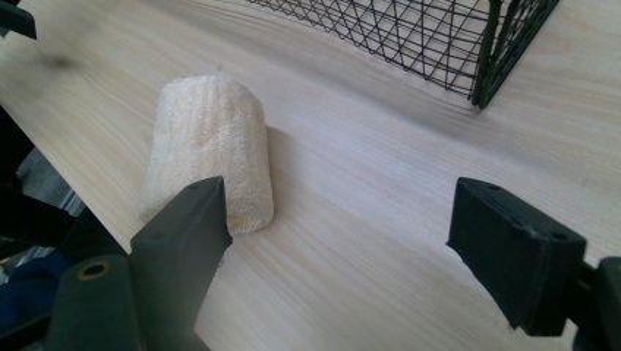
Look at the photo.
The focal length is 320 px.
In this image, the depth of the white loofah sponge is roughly 159 millimetres.
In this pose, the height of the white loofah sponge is 65 millimetres.
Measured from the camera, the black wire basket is 180 millimetres away.
